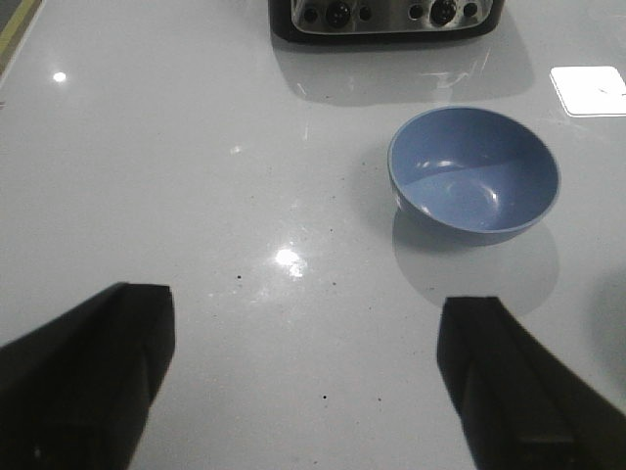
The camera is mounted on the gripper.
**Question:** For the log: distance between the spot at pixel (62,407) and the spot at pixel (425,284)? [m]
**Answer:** 0.341

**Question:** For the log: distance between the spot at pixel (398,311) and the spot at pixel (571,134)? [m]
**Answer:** 0.269

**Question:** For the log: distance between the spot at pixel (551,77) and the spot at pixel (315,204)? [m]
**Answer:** 0.310

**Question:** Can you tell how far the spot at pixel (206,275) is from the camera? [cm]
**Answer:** 39.5

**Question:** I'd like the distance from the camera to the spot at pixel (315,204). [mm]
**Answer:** 437

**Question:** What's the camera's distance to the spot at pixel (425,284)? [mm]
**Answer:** 388

